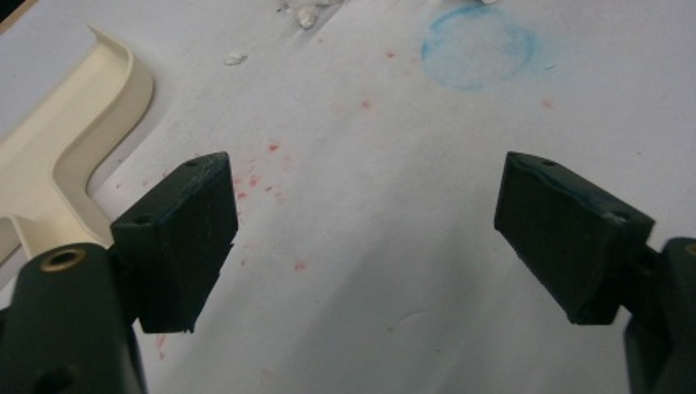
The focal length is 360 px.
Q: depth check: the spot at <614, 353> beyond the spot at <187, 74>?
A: No
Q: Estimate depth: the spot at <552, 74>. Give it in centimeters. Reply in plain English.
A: It's about 13.7 centimetres away.
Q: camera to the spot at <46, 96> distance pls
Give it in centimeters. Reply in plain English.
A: That's 23.7 centimetres.
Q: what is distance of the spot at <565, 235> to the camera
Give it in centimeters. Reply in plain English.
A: The depth is 7.4 centimetres.
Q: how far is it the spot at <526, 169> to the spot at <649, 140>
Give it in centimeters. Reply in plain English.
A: It's about 6.8 centimetres.
